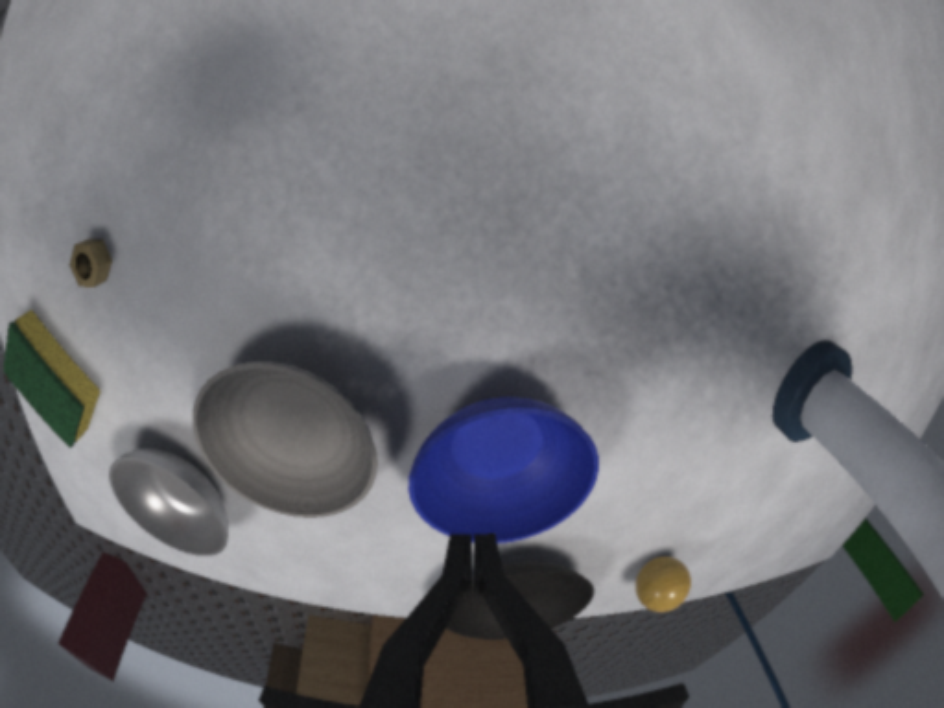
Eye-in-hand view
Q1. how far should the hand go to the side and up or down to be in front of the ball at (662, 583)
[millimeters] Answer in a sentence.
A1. Adjust 172 mm right and 158 mm down.

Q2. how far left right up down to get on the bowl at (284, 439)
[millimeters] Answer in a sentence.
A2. Translate 113 mm left and 10 mm up.

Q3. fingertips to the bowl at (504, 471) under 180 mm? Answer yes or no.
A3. Yes

